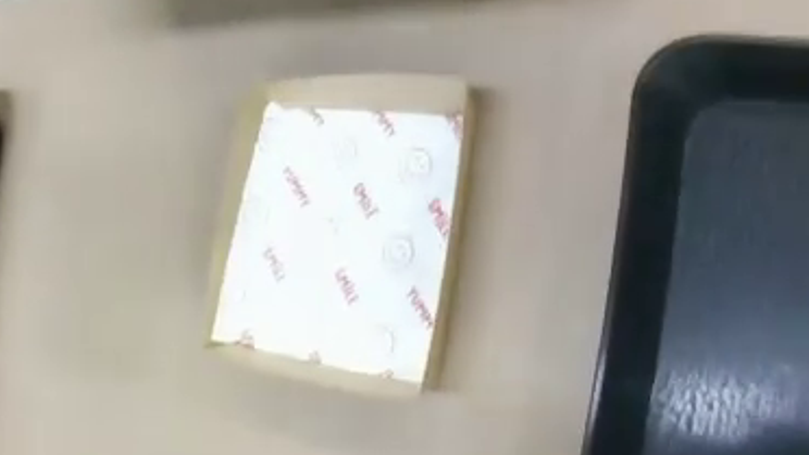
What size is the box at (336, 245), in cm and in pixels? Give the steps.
True span: about 16.0 cm
Edges: (318, 381), (359, 75)
Apparent span = sqrt((359 - 318)^2 + (381 - 75)^2) = 309 px
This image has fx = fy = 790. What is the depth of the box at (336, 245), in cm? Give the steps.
Distance = focal length * true span / apparent span = 790 * 16.0 / 309 = 40.9 cm
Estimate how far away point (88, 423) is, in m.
0.501
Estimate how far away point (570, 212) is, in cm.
33.4
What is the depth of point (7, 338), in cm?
56.2
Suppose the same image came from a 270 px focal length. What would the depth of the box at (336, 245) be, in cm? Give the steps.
Distance = focal length * true span / apparent span = 270 * 16.0 / 309 = 14.0 cm
